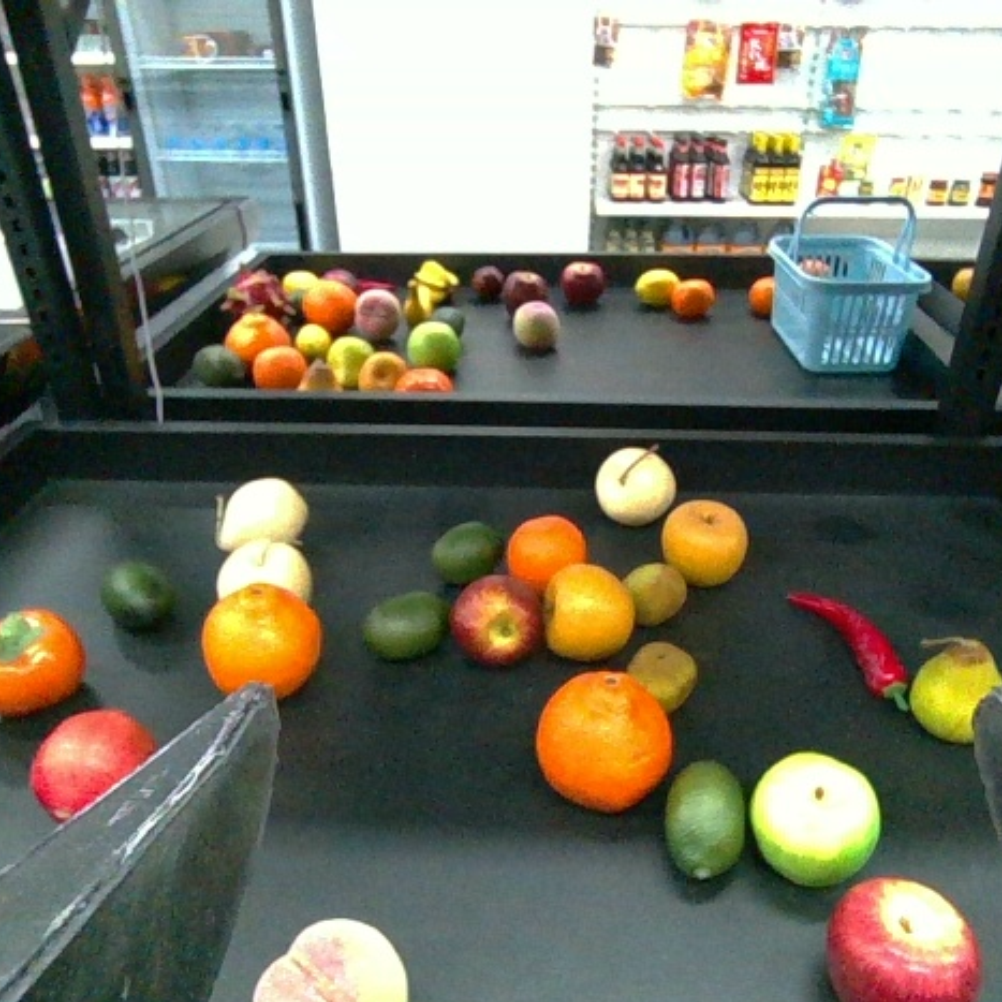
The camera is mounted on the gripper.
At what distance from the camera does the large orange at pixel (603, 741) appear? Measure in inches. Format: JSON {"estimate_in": 23.1}
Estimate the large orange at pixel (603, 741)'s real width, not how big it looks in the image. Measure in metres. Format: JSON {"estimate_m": 0.096}
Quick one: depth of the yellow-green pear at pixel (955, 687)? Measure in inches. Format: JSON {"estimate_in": 25.5}
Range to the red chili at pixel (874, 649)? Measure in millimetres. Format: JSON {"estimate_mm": 732}
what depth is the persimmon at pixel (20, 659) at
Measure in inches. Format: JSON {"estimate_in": 26.2}
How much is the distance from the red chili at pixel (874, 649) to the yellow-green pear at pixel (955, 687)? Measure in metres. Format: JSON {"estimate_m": 0.092}
